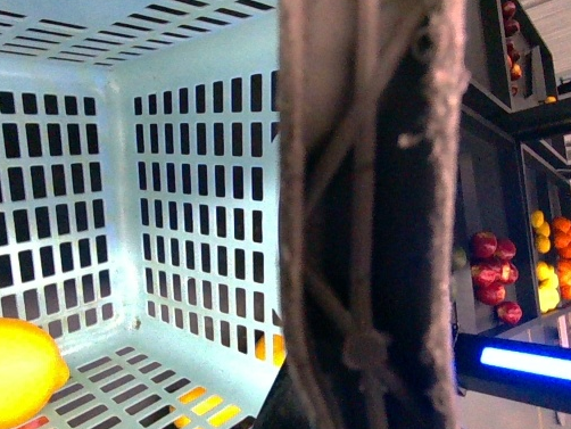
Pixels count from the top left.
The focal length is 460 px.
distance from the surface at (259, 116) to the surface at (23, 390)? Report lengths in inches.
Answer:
About 7.5 inches apart.
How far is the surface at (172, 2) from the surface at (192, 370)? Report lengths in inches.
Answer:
I get 8.9 inches.
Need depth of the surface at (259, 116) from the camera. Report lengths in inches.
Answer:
Its depth is about 10.2 inches.
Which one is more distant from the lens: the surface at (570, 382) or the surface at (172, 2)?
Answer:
My answer is the surface at (570, 382).
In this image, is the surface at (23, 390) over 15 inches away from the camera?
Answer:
no
